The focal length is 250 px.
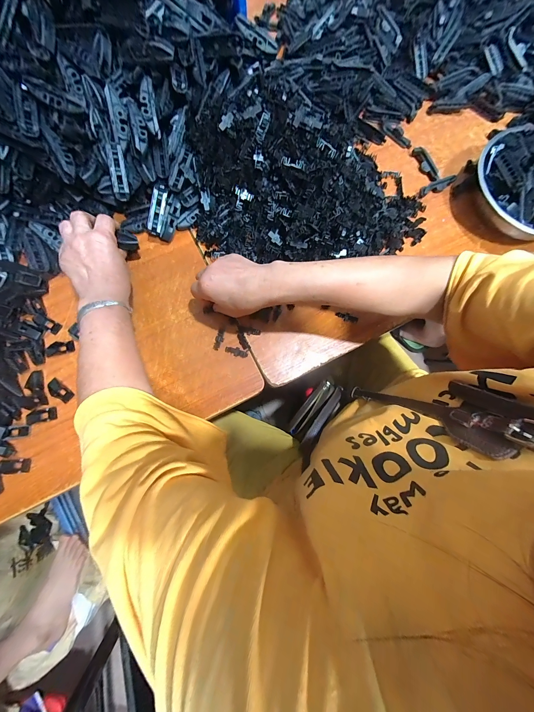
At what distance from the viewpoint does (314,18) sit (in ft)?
1.635

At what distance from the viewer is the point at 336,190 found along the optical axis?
1.245ft

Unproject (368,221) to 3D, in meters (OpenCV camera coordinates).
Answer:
(0.164, -0.217, 0.411)

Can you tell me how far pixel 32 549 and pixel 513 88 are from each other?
1.632 metres

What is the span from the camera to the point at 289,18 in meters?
0.522

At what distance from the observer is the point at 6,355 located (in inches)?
15.20

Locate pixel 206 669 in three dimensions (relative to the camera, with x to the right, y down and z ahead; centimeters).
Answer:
(-2.6, 13.5, 11.0)

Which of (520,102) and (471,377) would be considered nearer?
(471,377)

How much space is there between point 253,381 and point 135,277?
0.260 metres

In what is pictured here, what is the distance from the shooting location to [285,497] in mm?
434

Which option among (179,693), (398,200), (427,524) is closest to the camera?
(179,693)

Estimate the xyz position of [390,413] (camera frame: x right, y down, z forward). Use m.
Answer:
(0.149, 0.069, 0.305)

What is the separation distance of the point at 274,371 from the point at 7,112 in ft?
1.620

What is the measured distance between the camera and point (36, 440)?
0.374 m

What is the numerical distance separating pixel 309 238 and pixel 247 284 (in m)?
0.143

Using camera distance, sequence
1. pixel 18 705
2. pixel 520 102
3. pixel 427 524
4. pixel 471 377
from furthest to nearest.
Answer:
1. pixel 18 705
2. pixel 520 102
3. pixel 471 377
4. pixel 427 524

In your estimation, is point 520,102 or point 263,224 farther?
point 520,102

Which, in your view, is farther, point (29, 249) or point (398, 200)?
point (398, 200)

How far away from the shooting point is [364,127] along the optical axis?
481 millimetres

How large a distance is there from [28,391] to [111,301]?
21.2 centimetres

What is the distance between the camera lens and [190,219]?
0.426 m

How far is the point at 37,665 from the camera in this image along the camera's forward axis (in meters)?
0.561

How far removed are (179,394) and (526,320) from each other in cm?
40.3
